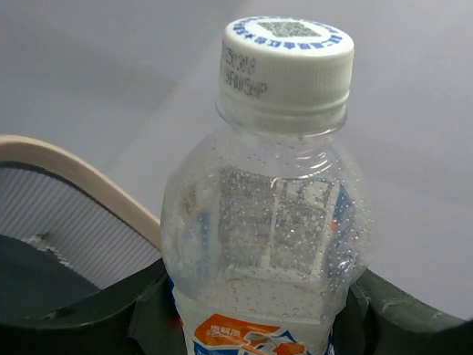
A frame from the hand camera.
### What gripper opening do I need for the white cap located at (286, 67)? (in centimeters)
approx. 3.1 centimeters

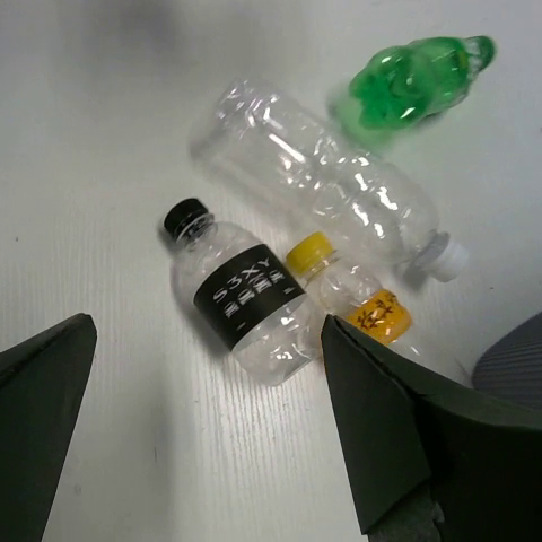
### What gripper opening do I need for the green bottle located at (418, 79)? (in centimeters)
approx. 5.8 centimeters

